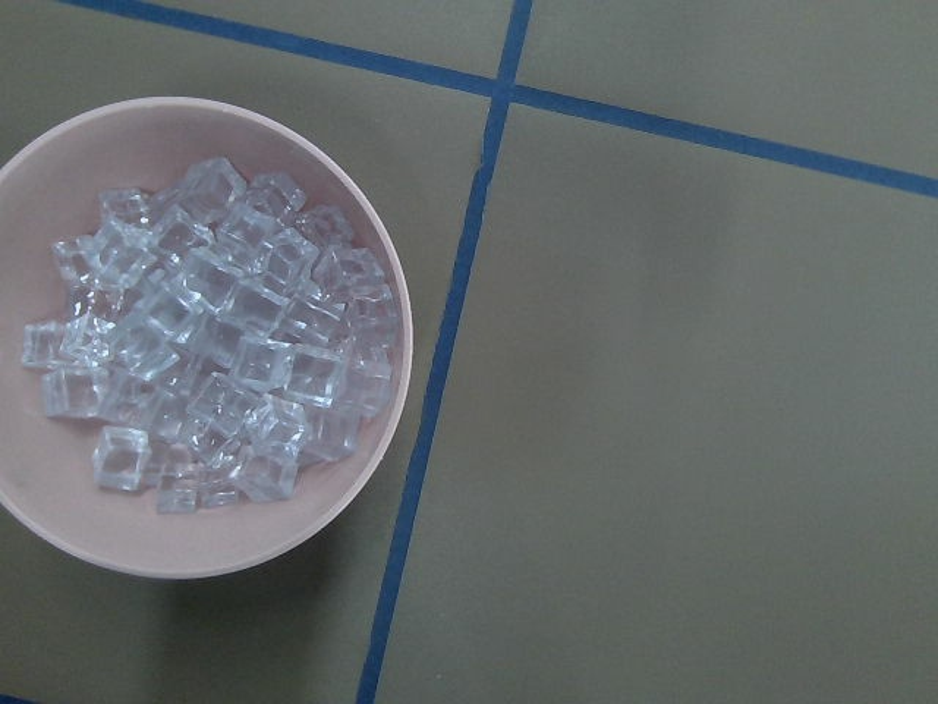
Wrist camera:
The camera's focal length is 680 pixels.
A gripper closing on the ice at [122, 453] needs an opening of about 0.025 m.
The ice at [122, 453] lies at roughly 0.335 m from the camera.
The distance between the lens and the pink bowl is 0.307 m.
